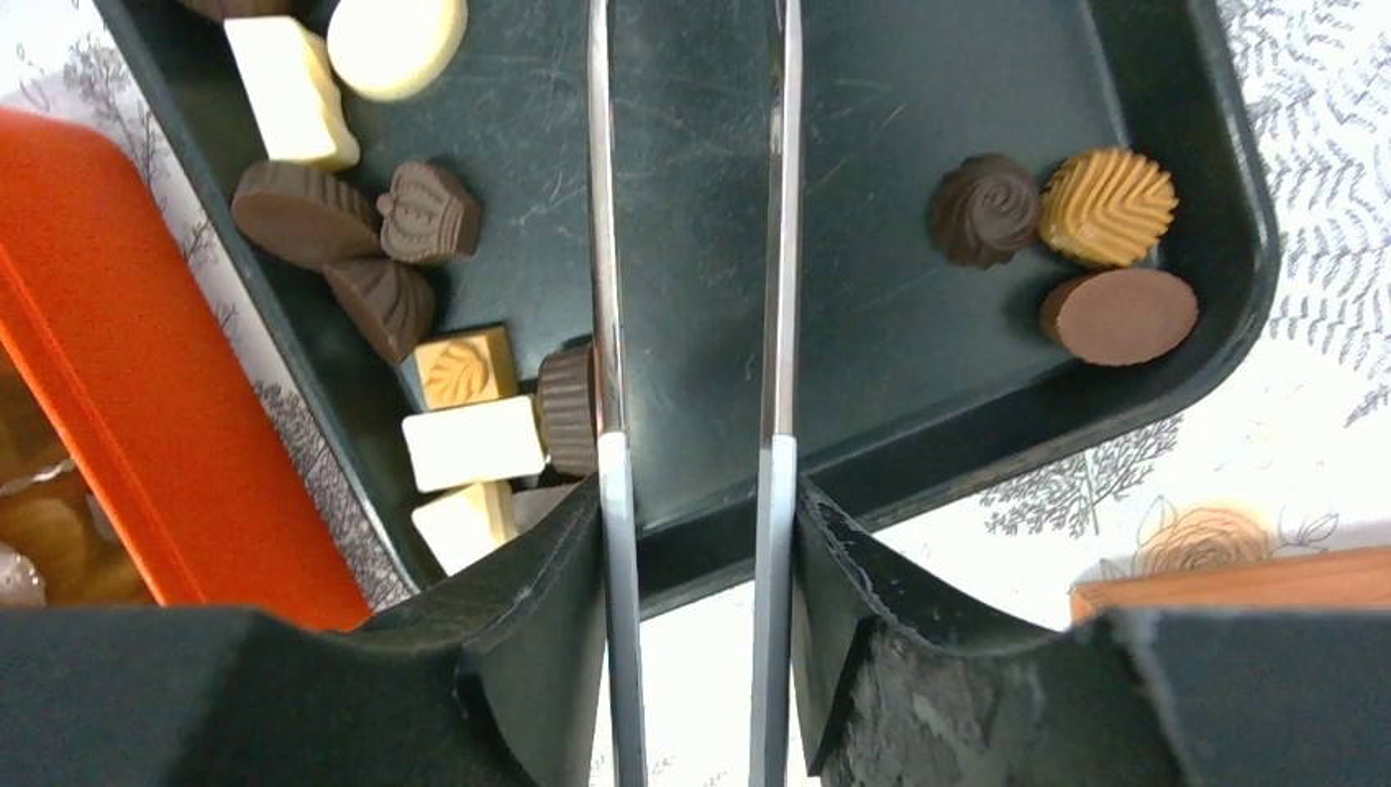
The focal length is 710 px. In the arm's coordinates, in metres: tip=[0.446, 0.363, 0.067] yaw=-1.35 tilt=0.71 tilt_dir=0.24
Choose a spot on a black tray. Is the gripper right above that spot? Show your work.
Black tray: at (944, 402)
Where the gripper would land: (704, 432)
Offset right in the image ≈ 0.068 m
Offset up in the image ≈ 0.008 m
Image right, in the arm's axes = (cos(yaw), sin(yaw)) = (cos(-1.35), sin(-1.35)) = (0.219, -0.976)
Image up, in the arm's axes = (-sin(yaw), cos(yaw)) = (0.976, 0.219)
Move = offset right × image right + offset up × image up = 0.068 × (0.219, -0.976) + 0.008 × (0.976, 0.219) = (0.023, -0.065) m
Target = tip + move = (0.446, 0.363) + (0.023, -0.065) = (0.469, 0.298) m
Length of the move = √(0.023² + (-0.065)²) = 0.069 m
Lined up (within 0.02 m)? 0.069 ≥ 0.02, so no
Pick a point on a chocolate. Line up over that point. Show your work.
Chocolate: at (983, 213)
Where the gripper would land: (704, 432)
Offset right in the image ≈ 0.071 m
Offset up in the image ≈ 0.059 m
Image right, in the arm's axes = (cos(yaw), sin(yaw)) = (cos(-1.35), sin(-1.35)) = (0.219, -0.976)
Image up, in the arm's axes = (-sin(yaw), cos(yaw)) = (0.976, 0.219)
Move = offset right × image right + offset up × image up = 0.071 × (0.219, -0.976) + 0.059 × (0.976, 0.219) = (0.073, -0.056) m
Target = tip + move = (0.446, 0.363) + (0.073, -0.056) = (0.519, 0.307) m
Length of the move = √(0.073² + (-0.056)²) = 0.092 m
Already lined up (within 0.02 m)? 0.092 ≥ 0.02, so no
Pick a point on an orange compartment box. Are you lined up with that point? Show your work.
Orange compartment box: at (114, 340)
Where the gripper would land: (704, 432)
Offset right in the image ≈ -0.141 m
Offset up in the image ≈ 0.030 m
Image right, in the arm's axes = (cos(yaw), sin(yaw)) = (cos(-1.35), sin(-1.35)) = (0.219, -0.976)
Image up, in the arm's axes = (-sin(yaw), cos(yaw)) = (0.976, 0.219)
Move = offset right × image right + offset up × image up = -0.141 × (0.219, -0.976) + 0.030 × (0.976, 0.219) = (-0.002, 0.144) m
Target = tip + move = (0.446, 0.363) + (-0.002, 0.144) = (0.444, 0.507) m
Length of the move = √((-0.002)² + 0.144²) = 0.144 m
Lined up (within 0.02 m)? 0.144 ≥ 0.02, so no
